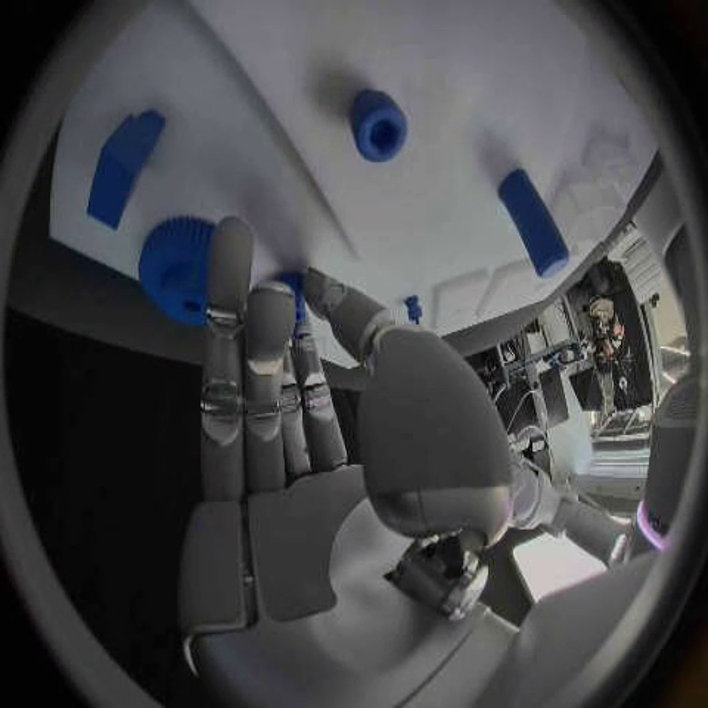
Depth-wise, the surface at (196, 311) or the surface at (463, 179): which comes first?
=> The surface at (463, 179).
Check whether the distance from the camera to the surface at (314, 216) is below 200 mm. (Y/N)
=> Y.
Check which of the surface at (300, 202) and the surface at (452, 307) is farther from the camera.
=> The surface at (452, 307).
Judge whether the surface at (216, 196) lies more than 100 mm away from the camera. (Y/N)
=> N.
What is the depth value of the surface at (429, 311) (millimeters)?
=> 207 mm.
